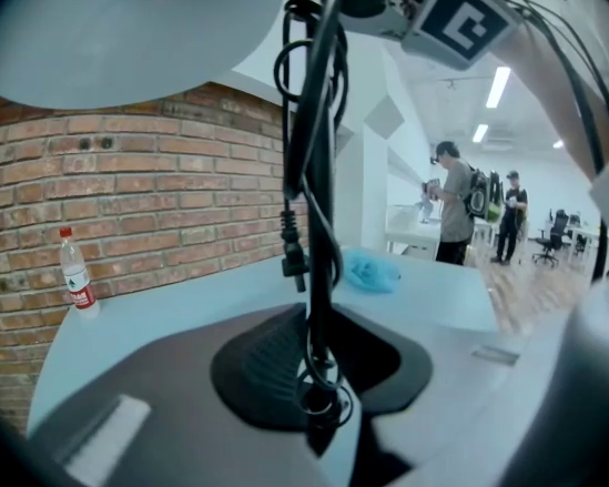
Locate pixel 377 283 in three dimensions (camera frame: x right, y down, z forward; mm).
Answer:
(213, 120, 463)

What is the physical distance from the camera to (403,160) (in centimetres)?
152.0

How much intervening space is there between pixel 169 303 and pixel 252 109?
0.72 m

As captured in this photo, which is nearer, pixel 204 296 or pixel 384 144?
pixel 204 296

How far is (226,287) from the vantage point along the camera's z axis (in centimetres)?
49.1

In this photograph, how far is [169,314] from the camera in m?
0.34

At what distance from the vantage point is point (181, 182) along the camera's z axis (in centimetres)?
43.2

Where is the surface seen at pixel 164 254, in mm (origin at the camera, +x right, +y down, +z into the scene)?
(-436, 44, 441)

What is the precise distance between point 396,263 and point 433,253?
638 millimetres

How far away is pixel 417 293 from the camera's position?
432 millimetres

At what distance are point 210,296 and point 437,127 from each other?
4.16 metres

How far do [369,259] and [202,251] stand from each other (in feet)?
1.88

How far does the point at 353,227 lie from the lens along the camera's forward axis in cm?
96.5

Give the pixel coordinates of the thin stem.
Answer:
(313, 200)

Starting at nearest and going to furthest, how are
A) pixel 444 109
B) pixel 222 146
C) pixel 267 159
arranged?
pixel 222 146, pixel 267 159, pixel 444 109

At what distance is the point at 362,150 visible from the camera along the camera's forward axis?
32.04 inches

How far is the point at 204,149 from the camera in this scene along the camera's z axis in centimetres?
45.3

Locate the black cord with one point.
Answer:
[288, 255]

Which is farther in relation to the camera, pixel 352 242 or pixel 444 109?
pixel 444 109
